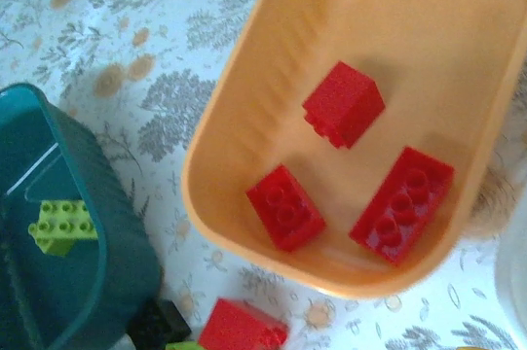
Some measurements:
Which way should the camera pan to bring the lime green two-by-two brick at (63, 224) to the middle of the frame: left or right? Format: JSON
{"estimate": "left"}
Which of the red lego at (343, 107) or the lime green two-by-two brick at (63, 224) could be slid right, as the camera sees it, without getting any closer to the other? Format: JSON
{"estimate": "the red lego"}
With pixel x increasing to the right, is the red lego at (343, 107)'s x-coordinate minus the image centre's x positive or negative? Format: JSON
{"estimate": "positive"}
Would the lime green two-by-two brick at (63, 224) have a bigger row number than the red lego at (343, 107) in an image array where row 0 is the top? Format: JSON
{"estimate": "yes"}
